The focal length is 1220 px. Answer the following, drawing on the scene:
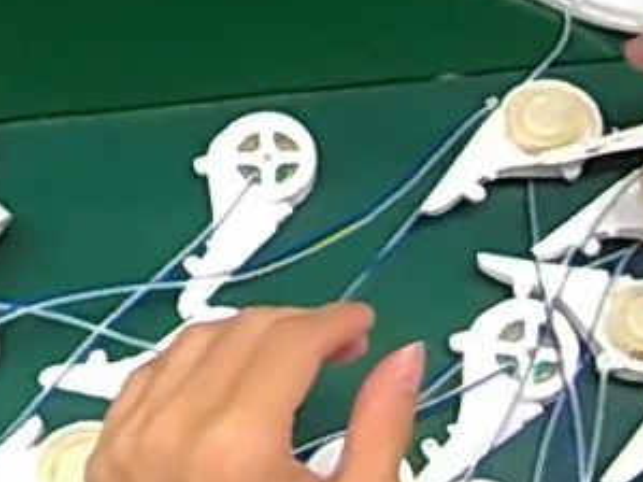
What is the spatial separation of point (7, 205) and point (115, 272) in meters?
0.06

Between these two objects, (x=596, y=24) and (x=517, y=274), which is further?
(x=596, y=24)

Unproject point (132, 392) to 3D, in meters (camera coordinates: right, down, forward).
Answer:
(-0.058, 0.047, 0.379)

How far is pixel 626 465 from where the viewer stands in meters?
0.46

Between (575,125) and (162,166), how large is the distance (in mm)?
183

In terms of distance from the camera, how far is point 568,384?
0.47 m

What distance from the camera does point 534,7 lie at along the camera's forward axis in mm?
602

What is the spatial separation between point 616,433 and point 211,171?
20.2 cm

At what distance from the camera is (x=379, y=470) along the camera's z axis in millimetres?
360

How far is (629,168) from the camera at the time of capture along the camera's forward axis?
1.716ft

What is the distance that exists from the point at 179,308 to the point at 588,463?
0.18 metres

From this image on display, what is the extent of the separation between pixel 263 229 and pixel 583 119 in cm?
15.1

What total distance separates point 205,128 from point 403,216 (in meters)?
0.10

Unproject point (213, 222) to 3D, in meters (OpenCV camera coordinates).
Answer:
(-0.045, -0.007, 0.518)

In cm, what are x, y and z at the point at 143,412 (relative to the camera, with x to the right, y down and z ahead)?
(-5.2, 5.0, 36.0)

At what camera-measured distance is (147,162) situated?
0.54 metres

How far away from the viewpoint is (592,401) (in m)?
0.47

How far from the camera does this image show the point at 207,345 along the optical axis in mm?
375

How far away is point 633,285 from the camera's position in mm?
496

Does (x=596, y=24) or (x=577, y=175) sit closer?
(x=577, y=175)
